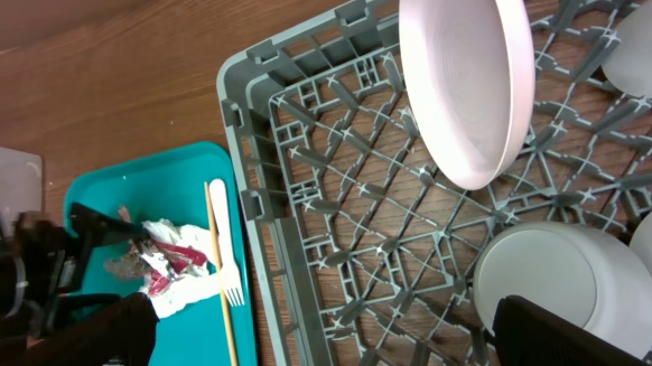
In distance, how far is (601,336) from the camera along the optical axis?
8.71 inches

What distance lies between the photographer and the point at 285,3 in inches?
18.33

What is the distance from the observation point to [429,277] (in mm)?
364

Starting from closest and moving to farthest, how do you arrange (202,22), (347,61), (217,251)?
(347,61) → (217,251) → (202,22)

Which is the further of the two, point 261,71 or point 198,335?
point 198,335

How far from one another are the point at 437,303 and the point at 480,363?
0.229 feet

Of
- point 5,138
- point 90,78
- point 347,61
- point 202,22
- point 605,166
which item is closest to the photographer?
point 605,166

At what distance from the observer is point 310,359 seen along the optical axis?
0.349 meters

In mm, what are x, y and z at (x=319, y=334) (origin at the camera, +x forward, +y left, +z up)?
(378, 6, -157)

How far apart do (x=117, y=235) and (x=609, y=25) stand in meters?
0.518

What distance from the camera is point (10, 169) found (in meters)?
0.536

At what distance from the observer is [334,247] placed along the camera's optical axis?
0.397m

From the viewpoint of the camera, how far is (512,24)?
0.181m

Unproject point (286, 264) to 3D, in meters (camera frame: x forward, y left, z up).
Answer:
(0.364, 0.040, -0.082)

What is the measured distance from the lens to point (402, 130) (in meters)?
0.388

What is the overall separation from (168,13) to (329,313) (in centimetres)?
47.9

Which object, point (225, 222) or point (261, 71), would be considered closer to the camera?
point (261, 71)

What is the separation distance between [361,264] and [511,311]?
0.304 m

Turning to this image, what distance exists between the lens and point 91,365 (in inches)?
2.78

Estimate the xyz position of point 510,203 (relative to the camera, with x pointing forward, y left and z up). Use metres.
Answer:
(0.345, -0.175, -0.019)

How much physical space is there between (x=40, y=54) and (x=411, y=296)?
0.720 m

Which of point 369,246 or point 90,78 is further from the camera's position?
point 90,78

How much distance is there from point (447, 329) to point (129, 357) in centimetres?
33.4
